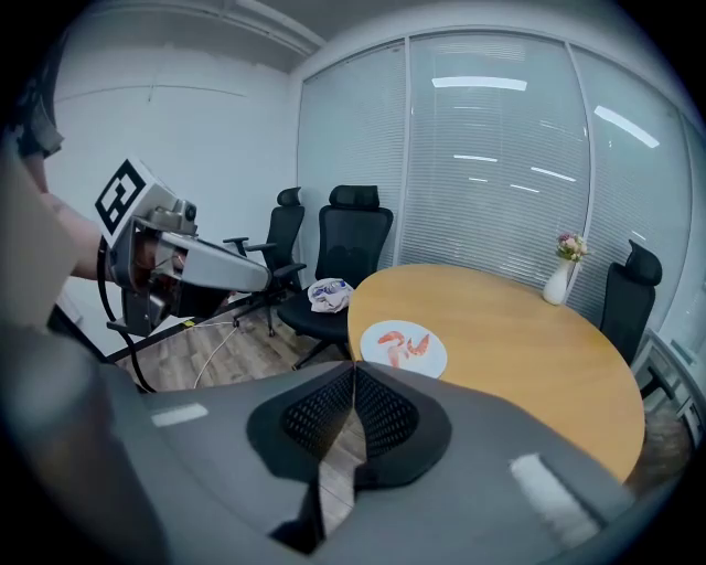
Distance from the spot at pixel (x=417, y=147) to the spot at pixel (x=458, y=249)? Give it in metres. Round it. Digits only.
0.66
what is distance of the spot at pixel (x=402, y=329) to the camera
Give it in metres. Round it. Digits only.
0.32
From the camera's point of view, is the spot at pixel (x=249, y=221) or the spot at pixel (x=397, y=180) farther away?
spot at pixel (x=249, y=221)
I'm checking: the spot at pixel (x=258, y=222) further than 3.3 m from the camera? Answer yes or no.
no
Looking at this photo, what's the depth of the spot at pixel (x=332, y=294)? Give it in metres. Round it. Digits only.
0.93
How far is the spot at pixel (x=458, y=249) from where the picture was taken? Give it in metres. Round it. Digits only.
0.86
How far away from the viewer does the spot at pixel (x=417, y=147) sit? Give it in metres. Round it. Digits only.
0.80
